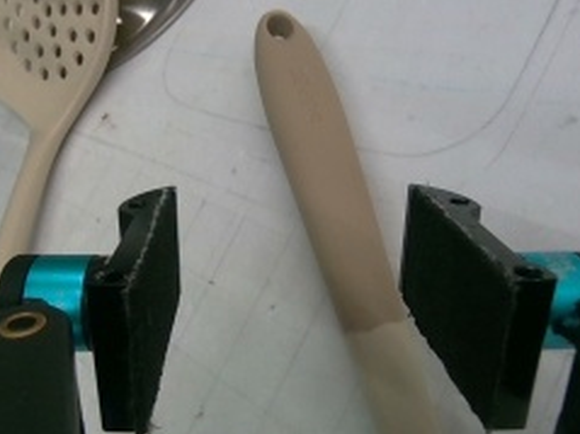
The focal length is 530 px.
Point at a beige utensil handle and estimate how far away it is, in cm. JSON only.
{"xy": [297, 86], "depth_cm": 16.6}
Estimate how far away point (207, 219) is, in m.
0.183
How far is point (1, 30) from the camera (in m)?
0.274
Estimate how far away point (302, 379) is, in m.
0.143
